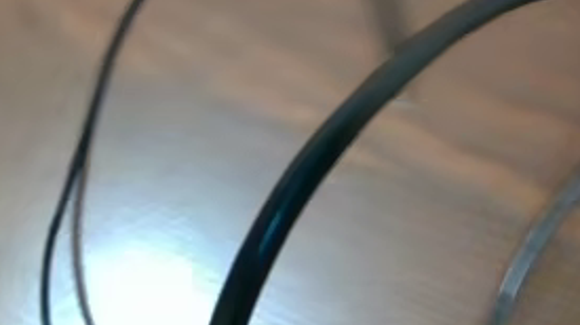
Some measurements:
(1) Camera-to-surface at (x=519, y=237) range?
a) 0.183 m b) 0.313 m
Solution: b
(2) Camera-to-surface at (x=557, y=41) range?
a) 0.179 m b) 0.305 m c) 0.521 m d) 0.105 m
Solution: b
(3) Camera-to-surface at (x=490, y=60) range?
a) 0.310 m b) 0.677 m c) 0.142 m d) 0.065 m
Solution: a
(4) Camera-to-surface at (x=414, y=167) range?
a) 0.146 m b) 0.318 m
Solution: b
(5) Camera-to-surface at (x=382, y=144) range?
a) 0.154 m b) 0.074 m c) 0.036 m d) 0.319 m
Solution: d
(6) Camera-to-surface at (x=239, y=20) range?
a) 0.149 m b) 0.325 m c) 0.711 m
Solution: b
